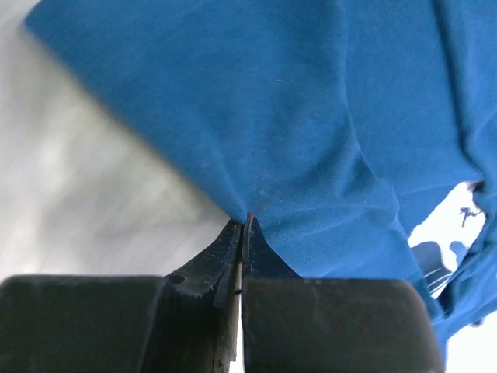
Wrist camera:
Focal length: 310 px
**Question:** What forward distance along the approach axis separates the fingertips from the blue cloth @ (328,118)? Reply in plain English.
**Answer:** About 0.05 m along the axis.

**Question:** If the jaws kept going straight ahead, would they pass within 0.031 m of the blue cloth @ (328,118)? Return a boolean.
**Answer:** False

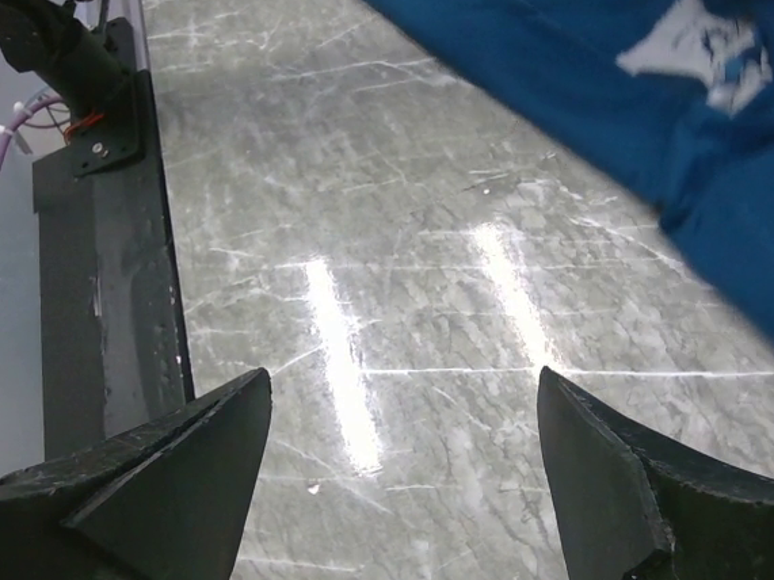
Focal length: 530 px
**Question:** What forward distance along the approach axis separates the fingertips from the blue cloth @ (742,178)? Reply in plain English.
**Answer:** About 0.22 m along the axis.

